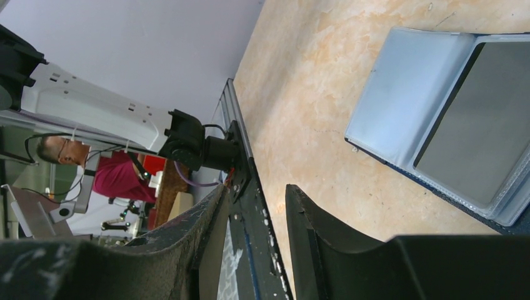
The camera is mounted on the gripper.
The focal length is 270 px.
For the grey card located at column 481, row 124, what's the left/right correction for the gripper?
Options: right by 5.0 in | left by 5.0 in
right by 5.0 in
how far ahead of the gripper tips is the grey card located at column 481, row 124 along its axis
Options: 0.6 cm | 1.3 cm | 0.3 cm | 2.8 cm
2.8 cm
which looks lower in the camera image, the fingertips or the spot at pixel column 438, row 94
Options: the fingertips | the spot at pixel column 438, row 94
the fingertips
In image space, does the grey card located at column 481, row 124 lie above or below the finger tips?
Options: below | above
above
